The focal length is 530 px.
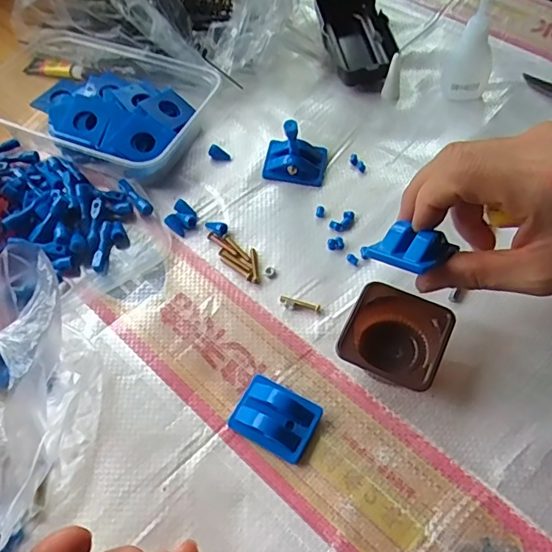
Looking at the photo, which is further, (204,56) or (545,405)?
(204,56)

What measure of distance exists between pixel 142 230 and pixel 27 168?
112 millimetres

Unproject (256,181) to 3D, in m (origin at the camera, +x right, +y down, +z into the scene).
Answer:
(-0.014, -0.070, 0.391)

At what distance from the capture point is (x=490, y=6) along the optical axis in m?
0.502

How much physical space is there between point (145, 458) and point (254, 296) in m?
0.116

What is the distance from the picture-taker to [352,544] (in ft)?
0.859

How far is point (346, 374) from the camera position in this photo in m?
0.307

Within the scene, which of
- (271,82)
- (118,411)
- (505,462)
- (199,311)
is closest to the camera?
(505,462)

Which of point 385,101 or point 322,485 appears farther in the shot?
point 385,101

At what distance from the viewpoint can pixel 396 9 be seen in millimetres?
511

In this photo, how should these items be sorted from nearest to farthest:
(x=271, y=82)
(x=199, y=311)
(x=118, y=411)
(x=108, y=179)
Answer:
1. (x=118, y=411)
2. (x=199, y=311)
3. (x=108, y=179)
4. (x=271, y=82)

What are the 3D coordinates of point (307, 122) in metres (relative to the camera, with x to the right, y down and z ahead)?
(0.025, -0.122, 0.420)

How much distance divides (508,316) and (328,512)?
15.7cm

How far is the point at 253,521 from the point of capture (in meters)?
0.272

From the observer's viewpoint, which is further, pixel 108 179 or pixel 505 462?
pixel 108 179

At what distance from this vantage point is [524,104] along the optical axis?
42.3 cm

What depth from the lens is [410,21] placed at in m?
0.496

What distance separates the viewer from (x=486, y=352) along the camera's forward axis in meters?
0.309

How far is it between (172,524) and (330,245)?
194mm

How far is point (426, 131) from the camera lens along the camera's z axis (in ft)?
1.378

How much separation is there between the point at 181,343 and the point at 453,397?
16.3 cm

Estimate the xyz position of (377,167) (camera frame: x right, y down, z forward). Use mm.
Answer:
(76, -81, 395)

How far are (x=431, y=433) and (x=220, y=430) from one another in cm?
11.6
